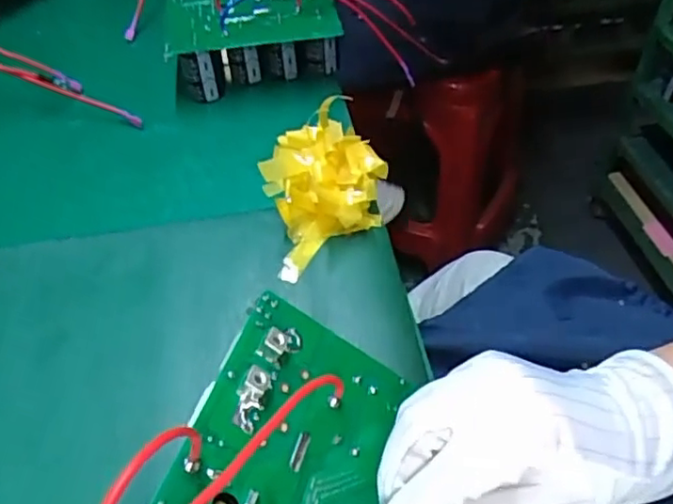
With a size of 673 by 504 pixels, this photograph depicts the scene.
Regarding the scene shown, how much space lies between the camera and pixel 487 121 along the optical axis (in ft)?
3.644

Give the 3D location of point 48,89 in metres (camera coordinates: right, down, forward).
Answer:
(-0.251, -0.142, 0.562)

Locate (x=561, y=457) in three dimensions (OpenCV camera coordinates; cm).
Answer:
(8.7, 7.9, 24.6)

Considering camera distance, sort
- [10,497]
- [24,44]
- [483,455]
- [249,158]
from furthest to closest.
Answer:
[24,44] > [249,158] > [10,497] > [483,455]

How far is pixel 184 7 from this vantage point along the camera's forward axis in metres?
0.599

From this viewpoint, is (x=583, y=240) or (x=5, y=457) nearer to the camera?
(x=5, y=457)

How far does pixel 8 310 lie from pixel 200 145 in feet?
0.660

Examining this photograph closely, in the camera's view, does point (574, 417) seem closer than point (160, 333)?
Yes

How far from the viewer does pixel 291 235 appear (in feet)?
1.524

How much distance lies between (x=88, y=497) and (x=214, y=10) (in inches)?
17.22

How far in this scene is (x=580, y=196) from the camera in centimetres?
145.1

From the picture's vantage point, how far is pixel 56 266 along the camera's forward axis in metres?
0.448

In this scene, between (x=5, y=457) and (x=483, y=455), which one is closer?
(x=483, y=455)

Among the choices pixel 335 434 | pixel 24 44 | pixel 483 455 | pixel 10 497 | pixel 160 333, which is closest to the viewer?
pixel 483 455

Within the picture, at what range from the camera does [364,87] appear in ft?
3.287

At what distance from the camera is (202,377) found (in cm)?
39.7

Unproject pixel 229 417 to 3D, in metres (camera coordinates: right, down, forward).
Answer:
(-0.046, 0.072, 0.276)

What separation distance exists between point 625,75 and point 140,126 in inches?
55.45

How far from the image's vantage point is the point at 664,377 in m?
0.294

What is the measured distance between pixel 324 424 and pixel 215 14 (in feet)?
1.418

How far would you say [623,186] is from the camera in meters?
1.302

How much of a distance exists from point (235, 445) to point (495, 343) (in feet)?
0.882

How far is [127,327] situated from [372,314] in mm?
157
